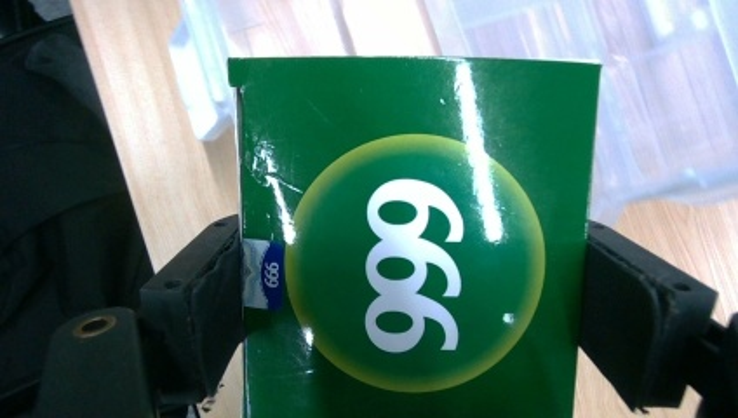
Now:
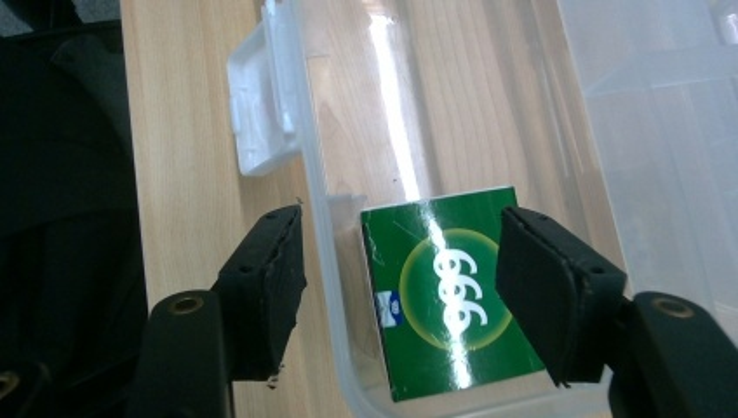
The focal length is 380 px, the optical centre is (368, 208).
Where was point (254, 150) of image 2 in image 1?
[202, 119]
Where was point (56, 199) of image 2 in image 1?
[59, 185]
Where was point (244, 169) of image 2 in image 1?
[198, 136]
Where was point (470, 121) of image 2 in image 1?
hidden
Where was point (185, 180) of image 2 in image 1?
[160, 153]
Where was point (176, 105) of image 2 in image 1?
[139, 89]
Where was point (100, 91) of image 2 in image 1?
[75, 86]
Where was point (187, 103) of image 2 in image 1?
[148, 87]
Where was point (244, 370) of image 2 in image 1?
on the gripper
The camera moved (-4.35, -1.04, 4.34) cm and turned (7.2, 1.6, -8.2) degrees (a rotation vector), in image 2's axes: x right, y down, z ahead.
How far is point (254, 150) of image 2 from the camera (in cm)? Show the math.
Match in image 1: (202, 119)
Lens distortion: small
With the camera's turn undone = (202, 119) rotated by (-7.2, -1.6, 8.2) degrees = (204, 144)
Disparity in x = 204 - 254 = -50 px
Pixels from centre = 204 - 368 = -164 px
Depth = (focal length * move right - pixels from centre * move ahead) / disparity = (380 * (-4.35) - (-164) * 4.34) / (-50) = (-1653 - (-711.76)) / (-50) = -941.24 / (-50) = 18.8 cm
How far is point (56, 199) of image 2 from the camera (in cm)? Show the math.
Match in image 1: (59, 185)
Lens distortion: small
With the camera's turn undone = (59, 185) rotated by (-7.2, -1.6, 8.2) degrees = (46, 187)
Disparity in y = 187 - 199 = -12 px
Pixels from centre = 187 - 208 = -21 px
Depth = (focal length * move down - pixels from centre * move ahead) / disparity = (380 * (-1.04) - (-21) * 4.34) / (-12) = (-395.2 - (-91.14)) / (-12) = -304.06 / (-12) = 25.3 cm
